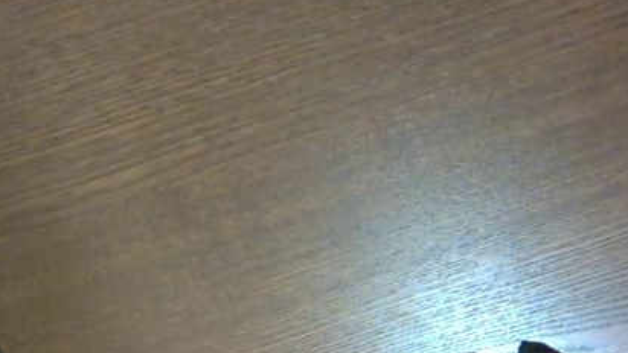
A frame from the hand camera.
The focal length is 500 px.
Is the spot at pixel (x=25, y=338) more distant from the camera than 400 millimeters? no
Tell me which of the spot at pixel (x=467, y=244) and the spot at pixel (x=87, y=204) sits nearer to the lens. The spot at pixel (x=87, y=204), it seems.
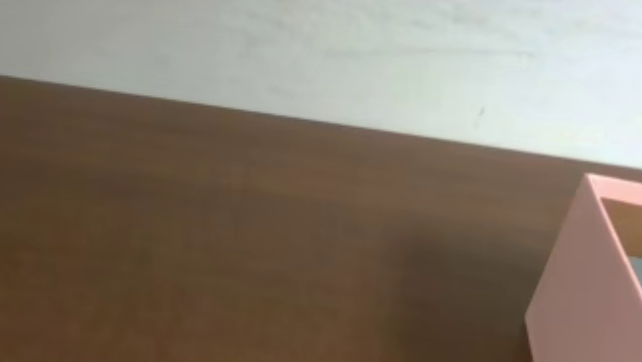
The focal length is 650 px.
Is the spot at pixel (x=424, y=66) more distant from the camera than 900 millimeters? no
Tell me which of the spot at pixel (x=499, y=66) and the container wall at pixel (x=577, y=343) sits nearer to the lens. The container wall at pixel (x=577, y=343), it seems.
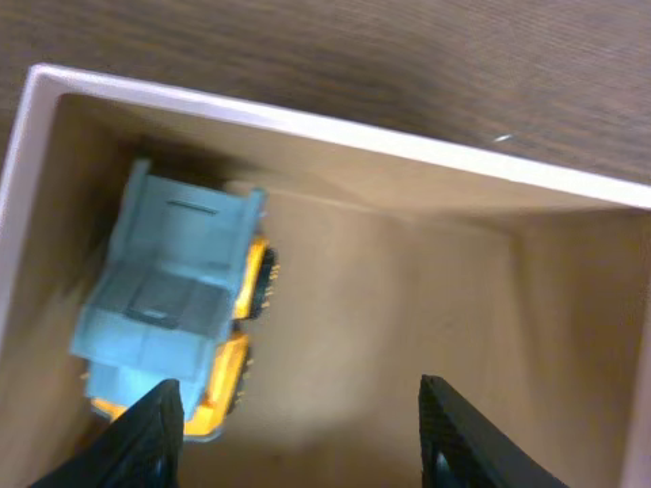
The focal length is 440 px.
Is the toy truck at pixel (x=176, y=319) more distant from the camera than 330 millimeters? no
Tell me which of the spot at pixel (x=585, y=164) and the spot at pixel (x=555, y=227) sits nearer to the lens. The spot at pixel (x=555, y=227), it seems.
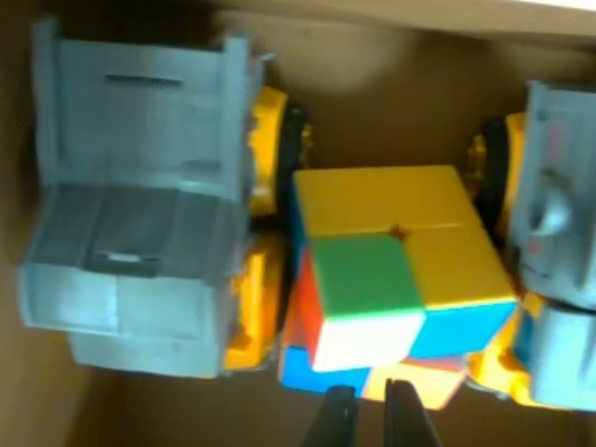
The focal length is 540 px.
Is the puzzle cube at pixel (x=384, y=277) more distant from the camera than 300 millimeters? no
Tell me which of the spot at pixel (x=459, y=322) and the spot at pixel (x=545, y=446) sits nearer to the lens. The spot at pixel (x=459, y=322), it seems.
